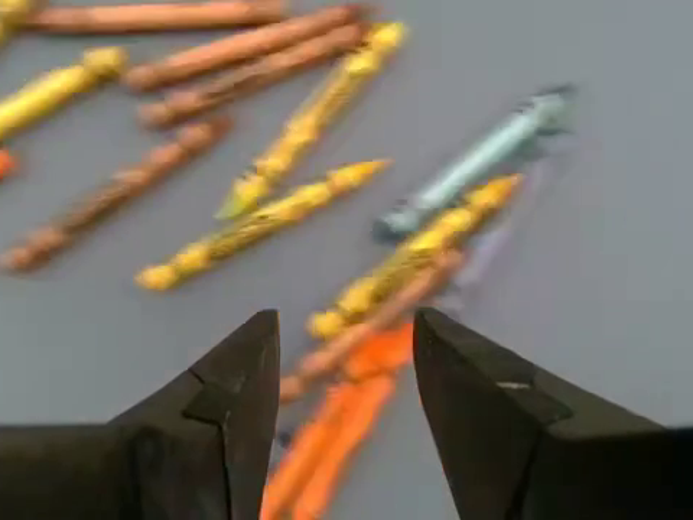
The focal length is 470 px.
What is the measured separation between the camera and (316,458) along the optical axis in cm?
16.0

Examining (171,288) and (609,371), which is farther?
(609,371)

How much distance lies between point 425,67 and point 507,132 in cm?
3.9

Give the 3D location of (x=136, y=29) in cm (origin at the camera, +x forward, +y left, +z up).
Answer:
(15.8, 7.4, 8.1)

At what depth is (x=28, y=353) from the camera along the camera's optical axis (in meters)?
0.149

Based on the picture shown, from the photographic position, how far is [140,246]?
0.517 feet

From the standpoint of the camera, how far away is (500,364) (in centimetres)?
7.9

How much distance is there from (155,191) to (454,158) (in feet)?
0.360

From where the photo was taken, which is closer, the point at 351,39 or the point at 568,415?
the point at 568,415

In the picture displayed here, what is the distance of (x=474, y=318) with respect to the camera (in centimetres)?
17.9

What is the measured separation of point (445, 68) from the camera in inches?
7.11

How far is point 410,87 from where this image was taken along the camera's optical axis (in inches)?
7.00

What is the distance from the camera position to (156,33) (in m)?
0.161

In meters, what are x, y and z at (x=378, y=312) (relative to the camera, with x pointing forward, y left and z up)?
(0.168, -0.011, -0.019)

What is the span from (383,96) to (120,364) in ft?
0.442

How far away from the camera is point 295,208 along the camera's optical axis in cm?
16.4

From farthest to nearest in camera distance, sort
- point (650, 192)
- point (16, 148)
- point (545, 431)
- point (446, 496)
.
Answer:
point (650, 192) → point (446, 496) → point (16, 148) → point (545, 431)

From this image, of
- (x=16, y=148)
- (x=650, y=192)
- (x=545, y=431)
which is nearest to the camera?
(x=545, y=431)

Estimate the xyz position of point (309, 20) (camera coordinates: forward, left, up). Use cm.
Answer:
(16.6, 1.3, 8.5)

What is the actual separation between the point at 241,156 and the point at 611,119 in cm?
14.4

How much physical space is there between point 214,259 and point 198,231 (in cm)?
1.2

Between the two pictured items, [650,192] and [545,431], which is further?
[650,192]

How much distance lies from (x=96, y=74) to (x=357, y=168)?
0.096 meters
